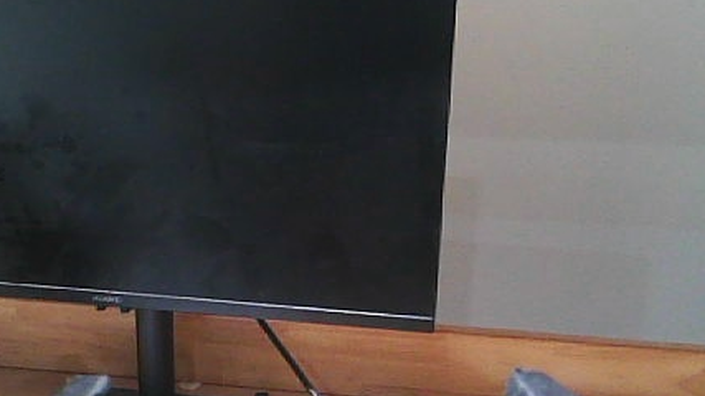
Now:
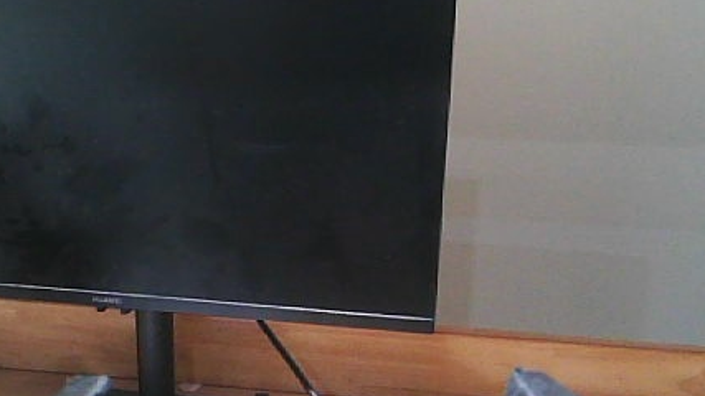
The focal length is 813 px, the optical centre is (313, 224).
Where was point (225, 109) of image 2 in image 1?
[225, 108]
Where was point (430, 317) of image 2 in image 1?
[430, 316]
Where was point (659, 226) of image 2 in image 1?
[660, 225]
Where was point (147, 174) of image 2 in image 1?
[147, 172]
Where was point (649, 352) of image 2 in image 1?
[650, 351]
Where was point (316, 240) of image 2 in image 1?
[316, 238]
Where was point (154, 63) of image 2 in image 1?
[154, 61]
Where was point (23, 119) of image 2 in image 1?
[23, 118]
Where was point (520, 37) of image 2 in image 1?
[521, 35]
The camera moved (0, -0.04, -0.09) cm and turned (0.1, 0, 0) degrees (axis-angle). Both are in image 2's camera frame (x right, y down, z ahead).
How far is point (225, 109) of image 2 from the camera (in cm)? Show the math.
In image 1: (225, 108)
Lens distortion: small
With the camera's turn undone = (225, 108) rotated by (-0.1, 0, 0) degrees = (225, 109)
Disparity in x = 225 - 225 = 0 px, too small to triangulate
Depth ≈ 64.4 cm
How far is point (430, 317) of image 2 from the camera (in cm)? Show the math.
In image 1: (430, 316)
Lens distortion: small
With the camera's turn undone = (430, 316) rotated by (-0.1, 0, 0) degrees = (430, 317)
Disparity in x = 430 - 430 = 0 px, too small to triangulate
Depth ≈ 65.9 cm
